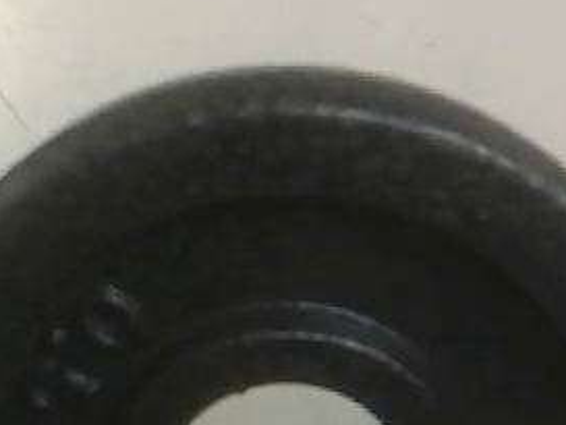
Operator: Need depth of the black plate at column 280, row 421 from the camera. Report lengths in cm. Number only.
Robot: 26.3
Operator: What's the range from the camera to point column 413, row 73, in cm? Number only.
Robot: 25.1
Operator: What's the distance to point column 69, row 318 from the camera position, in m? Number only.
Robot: 0.095
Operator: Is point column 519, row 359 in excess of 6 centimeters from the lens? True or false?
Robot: True
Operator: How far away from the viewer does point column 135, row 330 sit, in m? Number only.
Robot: 0.097
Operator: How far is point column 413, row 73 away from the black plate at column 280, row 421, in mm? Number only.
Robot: 94
